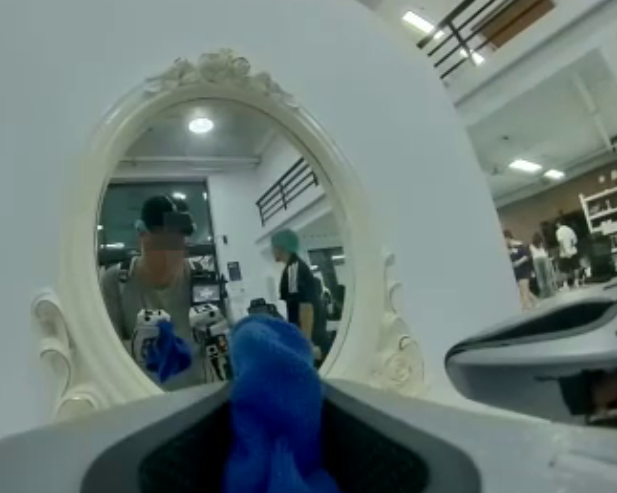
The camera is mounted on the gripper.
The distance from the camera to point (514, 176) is 510.1 cm.
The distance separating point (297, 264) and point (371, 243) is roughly 16.2 cm.
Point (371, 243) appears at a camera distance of 59.0 cm.
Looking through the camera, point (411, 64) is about 108.8 cm away.
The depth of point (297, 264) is 55.1 cm.
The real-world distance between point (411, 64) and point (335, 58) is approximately 52.1 cm.
